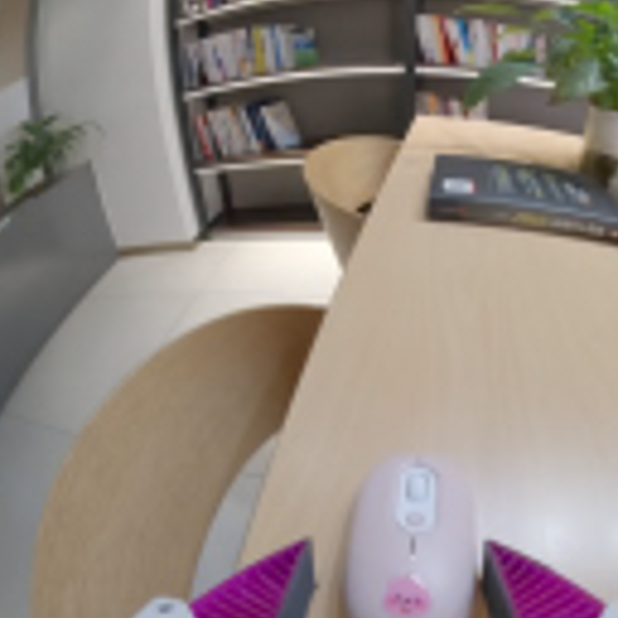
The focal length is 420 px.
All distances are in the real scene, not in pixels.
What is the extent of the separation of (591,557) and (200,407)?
35.1 centimetres

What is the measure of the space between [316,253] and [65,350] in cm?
136.2

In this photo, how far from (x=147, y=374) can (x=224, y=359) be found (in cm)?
8.0

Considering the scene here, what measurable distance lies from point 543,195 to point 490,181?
6.9 centimetres

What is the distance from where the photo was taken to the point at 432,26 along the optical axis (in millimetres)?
1470

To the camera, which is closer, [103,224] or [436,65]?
[436,65]

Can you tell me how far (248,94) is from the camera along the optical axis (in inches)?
81.78

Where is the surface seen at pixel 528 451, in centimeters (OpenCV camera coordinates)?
(12.9, 8.2, 21.6)

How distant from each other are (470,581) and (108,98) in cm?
245.4

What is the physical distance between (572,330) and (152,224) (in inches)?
94.15

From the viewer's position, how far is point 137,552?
0.966ft

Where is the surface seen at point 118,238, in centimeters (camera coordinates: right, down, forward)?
(-121.9, -48.2, 245.7)

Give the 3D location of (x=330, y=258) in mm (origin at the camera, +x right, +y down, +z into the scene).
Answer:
(98, -248, 2042)

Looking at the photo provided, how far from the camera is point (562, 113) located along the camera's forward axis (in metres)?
1.577

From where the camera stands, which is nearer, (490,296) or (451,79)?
(490,296)

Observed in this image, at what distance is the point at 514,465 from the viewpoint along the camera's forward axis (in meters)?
0.210

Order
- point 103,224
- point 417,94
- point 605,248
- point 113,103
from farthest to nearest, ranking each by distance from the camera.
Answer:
1. point 103,224
2. point 113,103
3. point 417,94
4. point 605,248

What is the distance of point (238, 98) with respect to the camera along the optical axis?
210.8cm

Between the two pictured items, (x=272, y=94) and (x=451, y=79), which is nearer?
(x=451, y=79)

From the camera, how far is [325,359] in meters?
0.307

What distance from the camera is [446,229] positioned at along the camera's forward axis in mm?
445

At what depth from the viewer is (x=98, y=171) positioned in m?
2.163

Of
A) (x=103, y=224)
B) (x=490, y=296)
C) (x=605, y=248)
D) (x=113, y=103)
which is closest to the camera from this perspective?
(x=490, y=296)
